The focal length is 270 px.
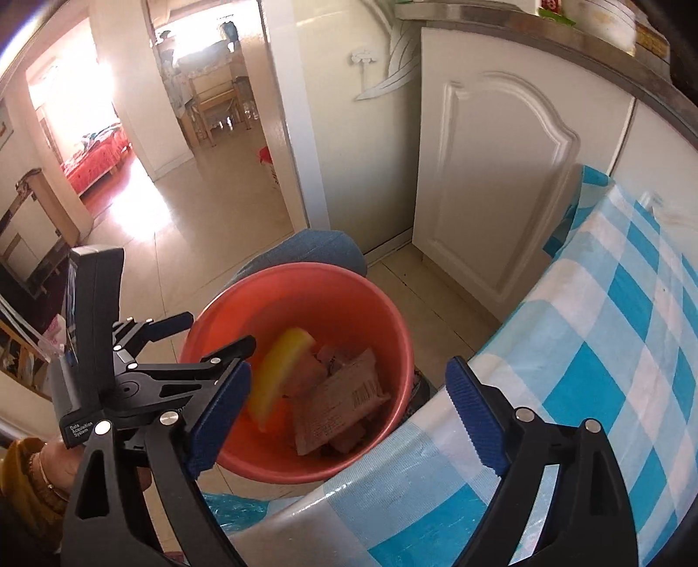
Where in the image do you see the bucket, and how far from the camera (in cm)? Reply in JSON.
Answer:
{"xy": [301, 284], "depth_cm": 29.0}

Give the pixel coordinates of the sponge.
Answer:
(279,375)

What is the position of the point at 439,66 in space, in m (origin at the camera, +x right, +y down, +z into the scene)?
(0.168, -0.424, 0.361)

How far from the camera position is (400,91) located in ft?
1.65

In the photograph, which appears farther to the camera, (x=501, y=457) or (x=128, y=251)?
(x=128, y=251)

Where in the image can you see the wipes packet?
[340,401]

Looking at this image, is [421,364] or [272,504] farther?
[421,364]

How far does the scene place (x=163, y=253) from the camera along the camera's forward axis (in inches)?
44.64

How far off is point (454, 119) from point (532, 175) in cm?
18.8

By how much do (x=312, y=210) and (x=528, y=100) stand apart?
0.50 metres

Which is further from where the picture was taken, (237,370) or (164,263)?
(164,263)

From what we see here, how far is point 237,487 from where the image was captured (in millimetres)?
530

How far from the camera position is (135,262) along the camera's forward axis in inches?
44.77

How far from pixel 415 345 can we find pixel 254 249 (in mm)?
725

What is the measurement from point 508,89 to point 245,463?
1.939 ft

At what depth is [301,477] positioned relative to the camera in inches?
6.53

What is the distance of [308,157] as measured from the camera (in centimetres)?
49.2

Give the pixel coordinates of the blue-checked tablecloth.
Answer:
(611, 349)

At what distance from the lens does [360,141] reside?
562mm

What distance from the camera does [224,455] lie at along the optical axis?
17.1cm

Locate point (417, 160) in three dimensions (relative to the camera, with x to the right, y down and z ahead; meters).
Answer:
(0.193, -0.372, 0.703)
